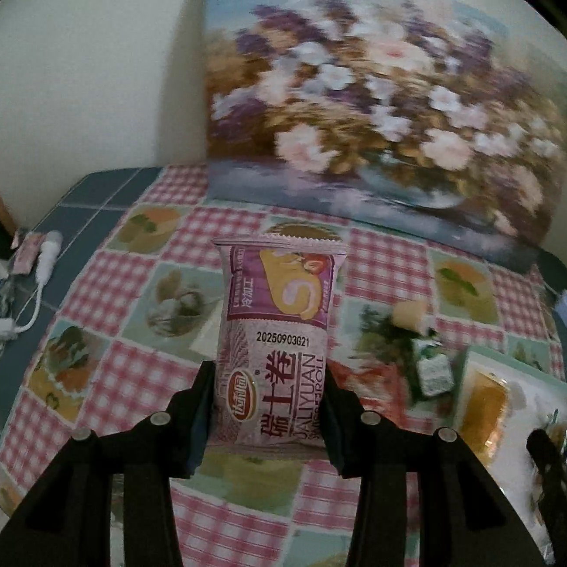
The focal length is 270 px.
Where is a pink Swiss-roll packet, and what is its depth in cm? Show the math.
Position in the image: (278, 280)
Edge pixels: (219, 344), (326, 346)
Span in the image = √((326 − 219)² + (346 − 344)²) = 107 px
Real span ≈ 4.1 cm
Depth = focal length × real span / span in the image = 270 × 4.1 / 107 = 10.3 cm
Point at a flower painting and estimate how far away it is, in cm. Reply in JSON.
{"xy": [411, 117], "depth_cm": 24.5}
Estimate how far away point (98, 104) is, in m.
0.408
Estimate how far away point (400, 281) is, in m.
0.308
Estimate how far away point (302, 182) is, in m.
0.361
